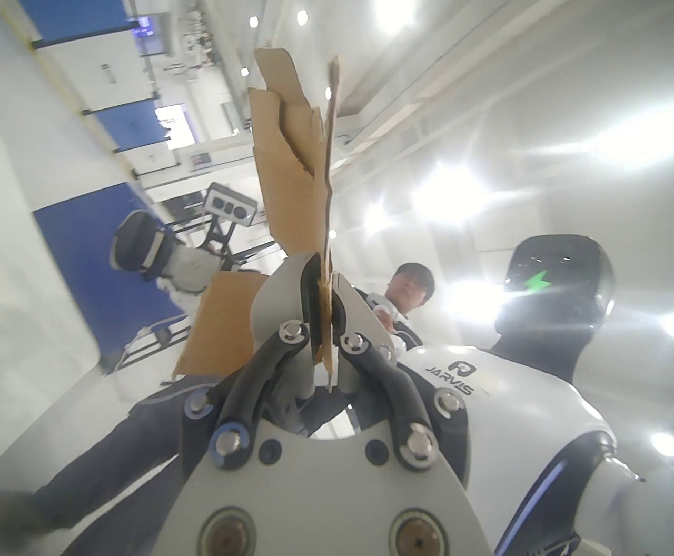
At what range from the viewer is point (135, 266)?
232 mm

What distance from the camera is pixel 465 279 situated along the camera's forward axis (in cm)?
505.8

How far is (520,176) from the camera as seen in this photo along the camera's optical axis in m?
3.758

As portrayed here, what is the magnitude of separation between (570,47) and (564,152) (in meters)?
1.321

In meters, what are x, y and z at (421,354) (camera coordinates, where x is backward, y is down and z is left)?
(-0.415, 0.126, -0.156)

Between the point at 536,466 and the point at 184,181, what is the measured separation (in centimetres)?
678.2

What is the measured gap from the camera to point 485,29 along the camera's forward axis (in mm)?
3338

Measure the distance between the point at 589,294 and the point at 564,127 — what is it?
4.385m

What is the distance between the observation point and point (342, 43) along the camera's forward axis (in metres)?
4.481

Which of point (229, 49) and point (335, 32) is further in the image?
point (229, 49)

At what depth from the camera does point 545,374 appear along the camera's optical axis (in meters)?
0.353

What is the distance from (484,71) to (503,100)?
598 millimetres

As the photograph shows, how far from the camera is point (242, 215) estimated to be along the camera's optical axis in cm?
34.5

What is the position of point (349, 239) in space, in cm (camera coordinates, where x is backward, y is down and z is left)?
(-753.1, -114.5, -66.3)

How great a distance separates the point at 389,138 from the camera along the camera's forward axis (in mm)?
5570

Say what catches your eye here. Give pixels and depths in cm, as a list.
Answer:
- carton [295,174]: 12.9 cm

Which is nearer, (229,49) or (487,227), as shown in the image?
(487,227)

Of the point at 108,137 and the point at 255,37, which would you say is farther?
the point at 255,37
